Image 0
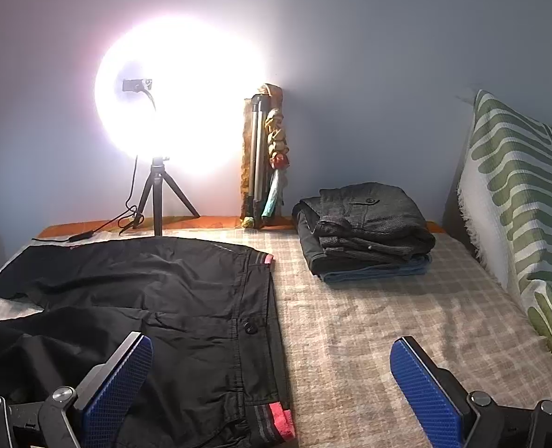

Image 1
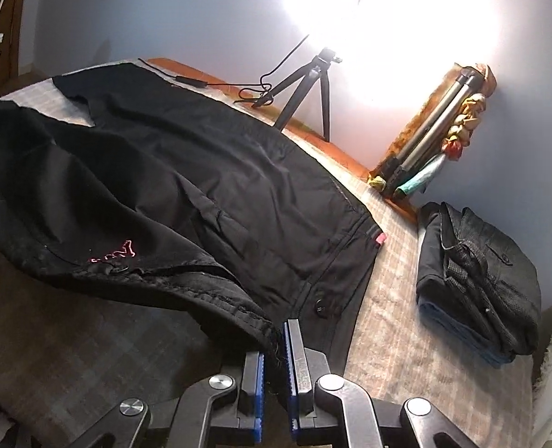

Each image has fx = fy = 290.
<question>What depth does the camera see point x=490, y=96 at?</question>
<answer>It's about 0.378 m away.</answer>
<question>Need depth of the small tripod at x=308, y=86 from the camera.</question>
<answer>Its depth is about 0.454 m.</answer>
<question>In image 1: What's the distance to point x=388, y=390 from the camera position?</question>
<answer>0.241 m from the camera.</answer>
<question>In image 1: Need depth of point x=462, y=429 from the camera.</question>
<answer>Maybe 0.235 m.</answer>
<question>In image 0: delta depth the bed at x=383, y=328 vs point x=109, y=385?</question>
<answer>0.327 m more distance.</answer>
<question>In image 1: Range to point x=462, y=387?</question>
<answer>Maybe 0.281 m.</answer>
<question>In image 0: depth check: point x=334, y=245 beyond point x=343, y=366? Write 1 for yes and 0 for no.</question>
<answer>1</answer>
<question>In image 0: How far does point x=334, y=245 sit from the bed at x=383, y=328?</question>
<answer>0.158 m or so.</answer>
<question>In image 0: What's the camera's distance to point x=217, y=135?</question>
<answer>Depth: 0.638 m.</answer>
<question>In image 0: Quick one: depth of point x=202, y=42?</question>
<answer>That's 0.533 m.</answer>
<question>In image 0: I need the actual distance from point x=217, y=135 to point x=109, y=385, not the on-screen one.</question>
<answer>My estimate is 0.629 m.</answer>
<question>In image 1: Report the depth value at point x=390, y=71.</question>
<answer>0.455 m, roughly.</answer>
